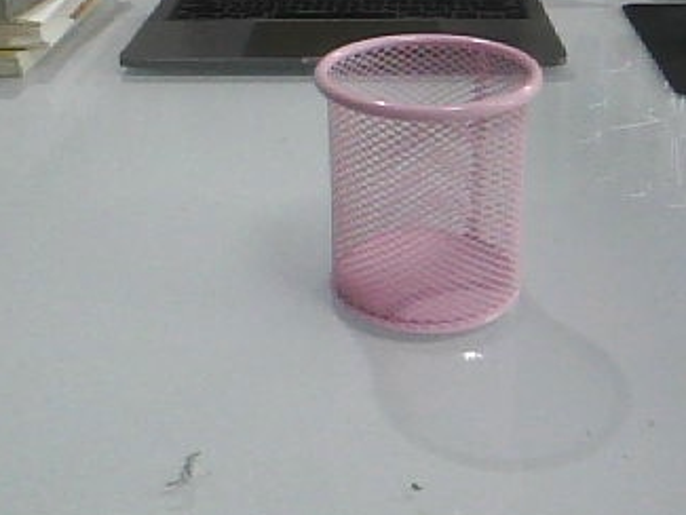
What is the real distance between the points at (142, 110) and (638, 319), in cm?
34.4
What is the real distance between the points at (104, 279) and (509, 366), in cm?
18.2
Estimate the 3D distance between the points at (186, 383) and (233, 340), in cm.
3.1
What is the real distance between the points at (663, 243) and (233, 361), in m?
0.208
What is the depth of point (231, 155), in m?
0.574
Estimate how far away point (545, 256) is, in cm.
47.1
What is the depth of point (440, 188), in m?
0.389
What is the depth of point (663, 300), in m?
0.438
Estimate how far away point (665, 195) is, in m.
0.524
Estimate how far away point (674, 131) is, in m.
0.597
